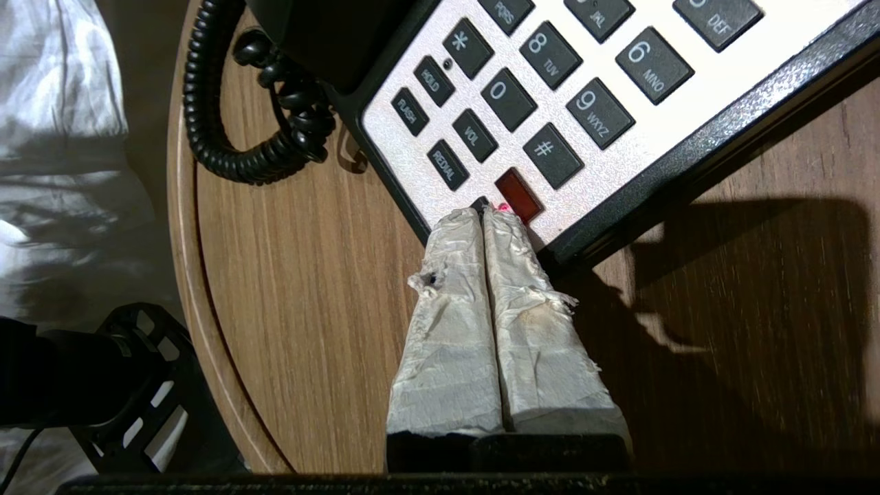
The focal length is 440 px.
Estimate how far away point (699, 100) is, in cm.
9.4
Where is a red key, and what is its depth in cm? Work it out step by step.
Position in the image: (519, 194)
Edges: (503, 174), (534, 217)
Size in pixels = sqrt((534 - 503)^2 + (217 - 174)^2) = 53 px
True size ≈ 1.5 cm
Distance = focal length * true size / size in pixels = 440 * 1.5 / 53 = 12.5 cm
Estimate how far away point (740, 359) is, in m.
0.129
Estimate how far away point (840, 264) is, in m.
0.117
